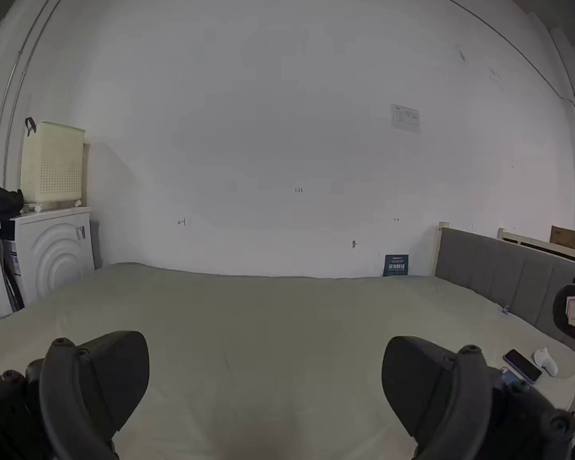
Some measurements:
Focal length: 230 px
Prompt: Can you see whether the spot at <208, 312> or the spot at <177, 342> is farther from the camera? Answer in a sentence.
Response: The spot at <208, 312> is further away.

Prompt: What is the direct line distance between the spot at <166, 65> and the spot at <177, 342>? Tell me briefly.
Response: Looks like 147.8 cm.

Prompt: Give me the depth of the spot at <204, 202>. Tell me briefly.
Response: Looks like 115.5 cm.

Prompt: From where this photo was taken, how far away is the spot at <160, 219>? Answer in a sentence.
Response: That's 114.4 cm.

